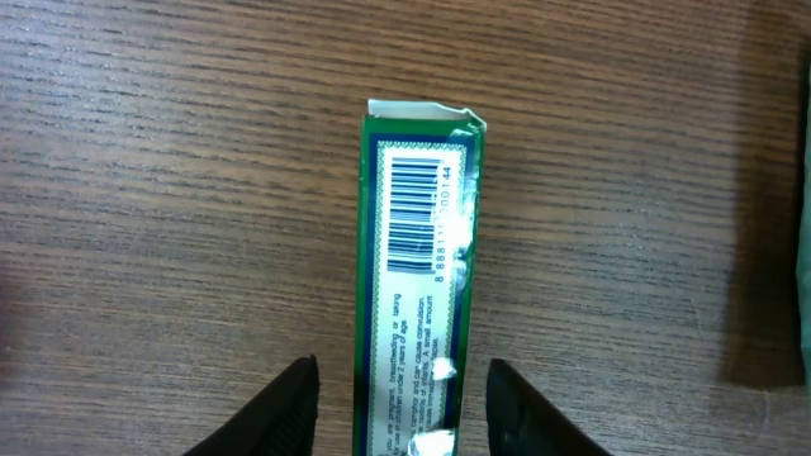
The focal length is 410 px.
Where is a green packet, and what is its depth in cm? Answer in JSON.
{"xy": [423, 137], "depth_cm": 7.7}
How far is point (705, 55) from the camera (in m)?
0.116
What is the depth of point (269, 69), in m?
0.108
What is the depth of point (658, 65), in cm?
11.5
